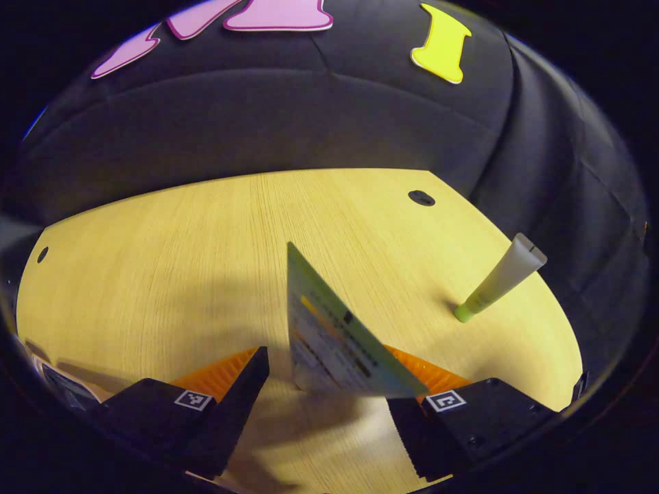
Measure the straight-line distance from the spot at 255,127 to the spot at 398,307. (in metres) Reply in plain English. -> distance from the spot at 255,127 to the spot at 398,307 is roughly 0.352 metres
What depth would a depth sensor at the camera report for the spot at 141,300? (in metres) Reply in plain English. -> By my estimate, the spot at 141,300 is 0.166 metres from the camera.
Guess how far the spot at 150,337 is from the lens. (in metres) Reply in plain English. -> The camera is separated from the spot at 150,337 by 0.140 metres.
